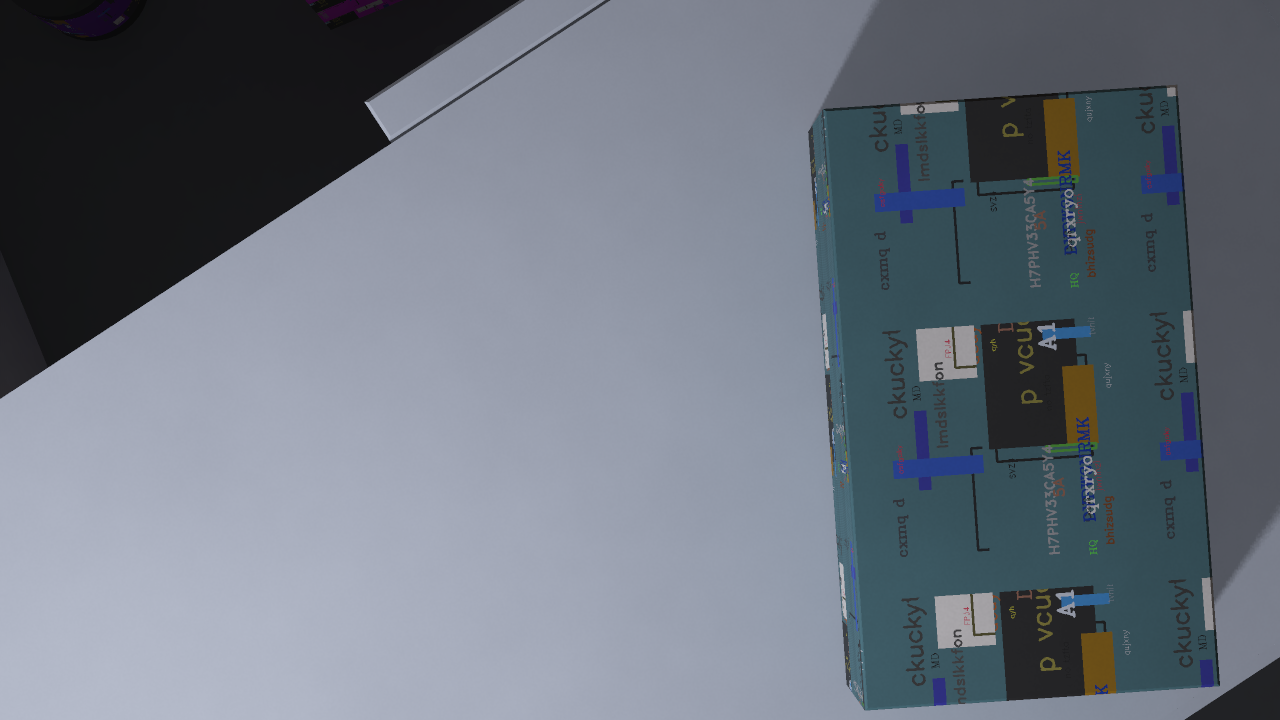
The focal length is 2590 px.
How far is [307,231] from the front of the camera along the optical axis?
773 mm

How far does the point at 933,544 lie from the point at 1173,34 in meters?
0.180

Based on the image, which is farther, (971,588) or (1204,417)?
(1204,417)

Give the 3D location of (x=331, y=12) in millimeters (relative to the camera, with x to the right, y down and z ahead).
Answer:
(-158, -179, 1333)

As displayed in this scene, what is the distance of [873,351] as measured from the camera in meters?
0.708

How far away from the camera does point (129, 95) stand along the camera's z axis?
54.34 inches

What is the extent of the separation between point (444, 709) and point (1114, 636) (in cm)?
20.0

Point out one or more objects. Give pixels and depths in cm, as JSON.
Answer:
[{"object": "box", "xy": [1013, 398], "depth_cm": 70.8}]

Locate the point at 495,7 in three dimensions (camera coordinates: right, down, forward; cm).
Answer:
(-7.7, -18.8, 138.1)

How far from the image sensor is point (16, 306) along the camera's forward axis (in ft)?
4.463

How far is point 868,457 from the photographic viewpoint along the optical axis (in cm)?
70.8

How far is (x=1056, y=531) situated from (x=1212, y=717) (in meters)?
0.710

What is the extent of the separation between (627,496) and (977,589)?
0.386ft

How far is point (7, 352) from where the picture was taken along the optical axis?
1.299m

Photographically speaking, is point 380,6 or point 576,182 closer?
point 576,182

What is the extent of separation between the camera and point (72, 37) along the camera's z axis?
1.379m

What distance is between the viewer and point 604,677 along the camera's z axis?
0.772 metres

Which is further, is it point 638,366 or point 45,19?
point 45,19
